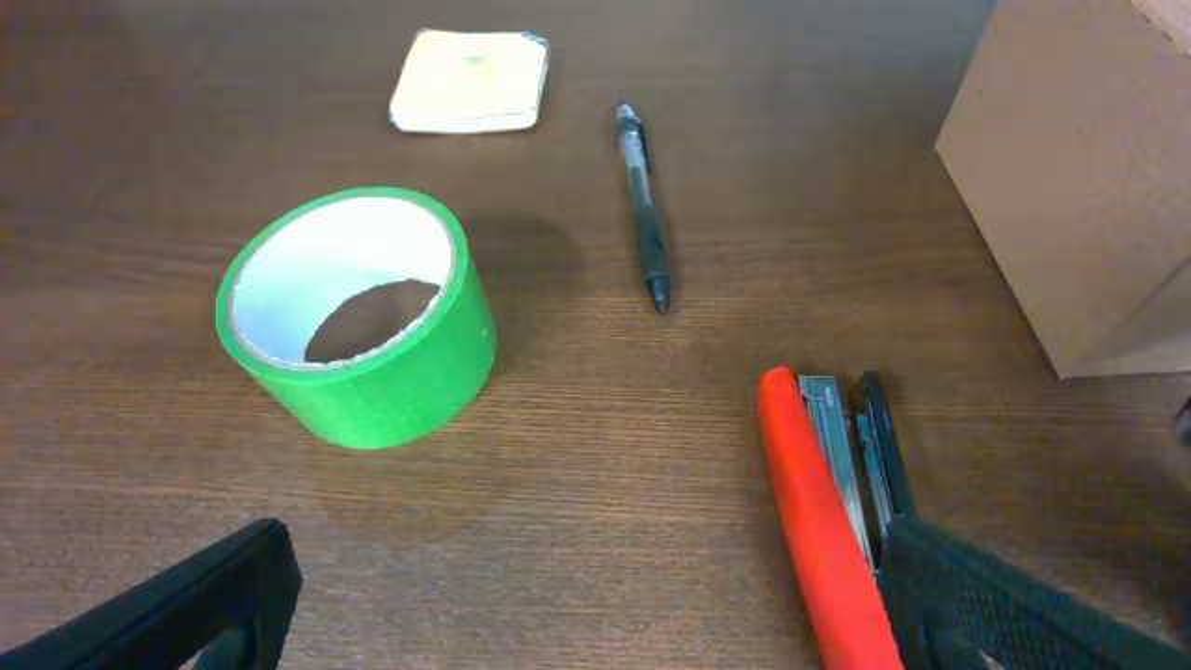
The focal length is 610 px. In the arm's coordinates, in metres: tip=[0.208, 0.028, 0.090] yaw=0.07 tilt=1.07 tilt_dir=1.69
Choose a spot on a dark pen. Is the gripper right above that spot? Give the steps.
Dark pen: pixel (646, 220)
Where the gripper would land: (622, 651)
Error right in the picture ≈ 0.014 m
Error up in the picture ≈ 0.174 m
Picture right, in the arm's axes = (cos(yaw), sin(yaw)) = (cos(0.07), sin(0.07)) = (0.998, 0.070)
Picture up, in the arm's axes = (-sin(yaw), cos(yaw)) = (-0.070, 0.998)
Move = error right × picture right + error up × picture up = 0.014 × (0.998, 0.070) + 0.174 × (-0.070, 0.998) = (0.002, 0.175) m
Goal = tip + move = (0.208, 0.028) + (0.002, 0.175) = (0.210, 0.203) m
Length of the move = √(0.002² + 0.175²) = 0.175 m
Lined up (within 0.02 m)? 0.175 ≥ 0.02, so no
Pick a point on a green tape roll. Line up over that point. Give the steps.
Green tape roll: pixel (369, 239)
Where the gripper would land: (622, 651)
Error right in the picture ≈ -0.100 m
Error up in the picture ≈ 0.146 m
Picture right, in the arm's axes = (cos(yaw), sin(yaw)) = (cos(0.07), sin(0.07)) = (0.998, 0.070)
Picture up, in the arm's axes = (-sin(yaw), cos(yaw)) = (-0.070, 0.998)
Move = error right × picture right + error up × picture up = -0.100 × (0.998, 0.070) + 0.146 × (-0.070, 0.998) = (-0.110, 0.139) m
Goal = tip + move = (0.208, 0.028) + (-0.110, 0.139) = (0.098, 0.167) m
Length of the move = √((-0.110)² + 0.139²) = 0.177 m
Already lined up (within 0.02 m)? 0.177 ≥ 0.02, so no
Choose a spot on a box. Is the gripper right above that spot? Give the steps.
Box: pixel (1065, 140)
Where the gripper would land: (622, 651)
Error right in the picture ≈ 0.161 m
Error up in the picture ≈ 0.151 m
Picture right, in the arm's axes = (cos(yaw), sin(yaw)) = (cos(0.07), sin(0.07)) = (0.998, 0.070)
Picture up, in the arm's axes = (-sin(yaw), cos(yaw)) = (-0.070, 0.998)
Move = error right × picture right + error up × picture up = 0.161 × (0.998, 0.070) + 0.151 × (-0.070, 0.998) = (0.150, 0.162) m
Goal = tip + move = (0.208, 0.028) + (0.150, 0.162) = (0.358, 0.190) m
Length of the move = √(0.150² + 0.162²) = 0.221 m
Lined up (within 0.02 m)? 0.221 ≥ 0.02, so no
